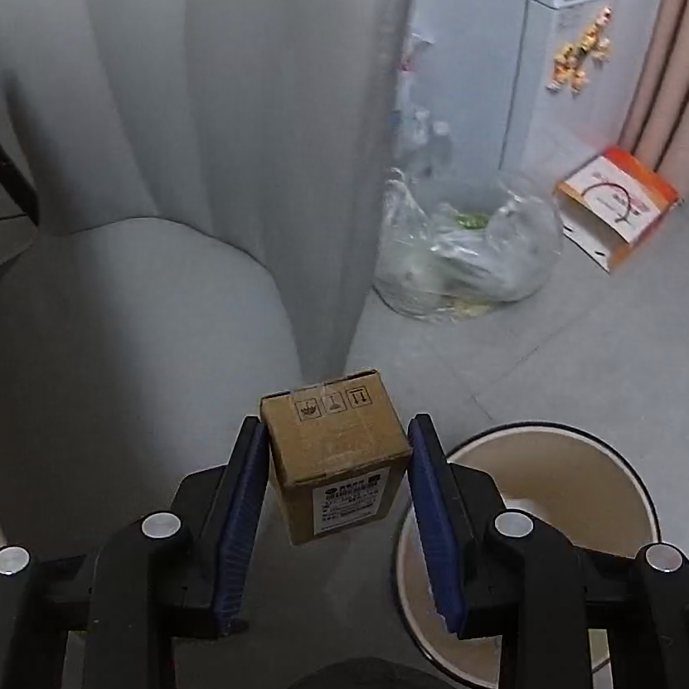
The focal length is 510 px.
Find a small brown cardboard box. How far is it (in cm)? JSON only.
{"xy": [341, 450], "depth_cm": 11.5}
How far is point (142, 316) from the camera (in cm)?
48.3
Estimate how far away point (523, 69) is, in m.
0.742
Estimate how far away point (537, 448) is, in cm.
43.8
